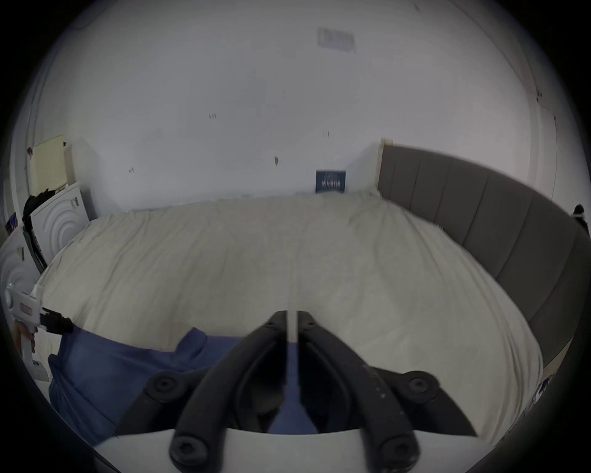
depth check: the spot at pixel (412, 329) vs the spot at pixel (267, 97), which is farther spot at pixel (267, 97)
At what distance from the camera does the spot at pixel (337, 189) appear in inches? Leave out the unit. 39.6
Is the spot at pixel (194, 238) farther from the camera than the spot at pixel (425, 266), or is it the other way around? spot at pixel (194, 238)
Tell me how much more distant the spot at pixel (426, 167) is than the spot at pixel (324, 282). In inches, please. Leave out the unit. 6.6
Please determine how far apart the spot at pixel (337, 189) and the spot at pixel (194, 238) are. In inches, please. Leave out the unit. 32.2
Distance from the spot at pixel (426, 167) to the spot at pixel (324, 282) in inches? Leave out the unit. 23.5
